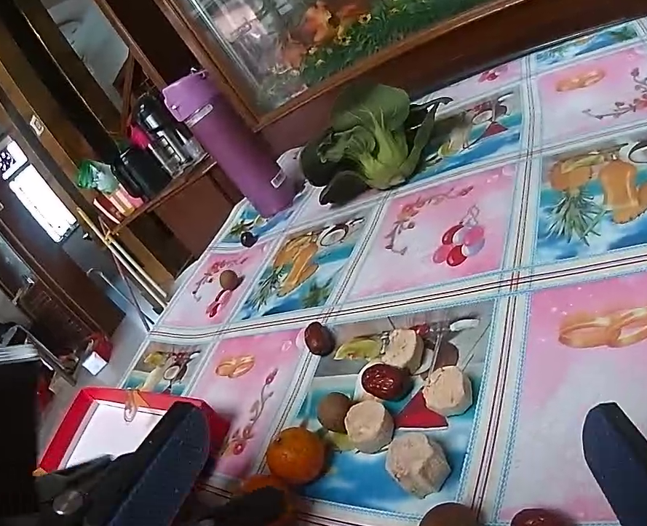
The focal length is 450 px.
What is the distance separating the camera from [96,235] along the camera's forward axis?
216.5 centimetres

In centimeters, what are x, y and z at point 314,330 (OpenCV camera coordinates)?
(-0.6, 4.6, 30.2)

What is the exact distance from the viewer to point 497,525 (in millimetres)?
147

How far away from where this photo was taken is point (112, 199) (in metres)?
1.957

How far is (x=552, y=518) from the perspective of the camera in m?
0.125

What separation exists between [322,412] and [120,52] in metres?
5.813

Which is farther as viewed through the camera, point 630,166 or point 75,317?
point 75,317

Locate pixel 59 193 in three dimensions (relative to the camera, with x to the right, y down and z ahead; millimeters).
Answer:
(-1471, -383, 2144)

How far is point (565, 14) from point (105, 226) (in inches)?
83.38

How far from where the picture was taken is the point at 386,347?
0.267 meters

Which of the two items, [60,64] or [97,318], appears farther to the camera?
[97,318]

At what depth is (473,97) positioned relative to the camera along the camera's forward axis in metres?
0.459

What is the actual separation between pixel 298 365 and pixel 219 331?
0.149m

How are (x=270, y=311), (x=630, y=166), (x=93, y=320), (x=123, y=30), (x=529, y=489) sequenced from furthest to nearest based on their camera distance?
(x=93, y=320), (x=123, y=30), (x=270, y=311), (x=630, y=166), (x=529, y=489)

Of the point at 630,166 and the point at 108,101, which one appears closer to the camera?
the point at 630,166

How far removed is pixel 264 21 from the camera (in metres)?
1.322

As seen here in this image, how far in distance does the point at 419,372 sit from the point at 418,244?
0.122 m

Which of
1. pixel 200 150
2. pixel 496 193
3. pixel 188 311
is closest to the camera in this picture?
pixel 496 193

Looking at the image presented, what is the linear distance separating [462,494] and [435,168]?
0.313m

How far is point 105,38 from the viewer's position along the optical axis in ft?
14.961

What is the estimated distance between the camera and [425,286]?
290 mm

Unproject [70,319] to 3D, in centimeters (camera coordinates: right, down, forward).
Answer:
(-235.0, 49.0, 362.9)

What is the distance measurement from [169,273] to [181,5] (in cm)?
133.8
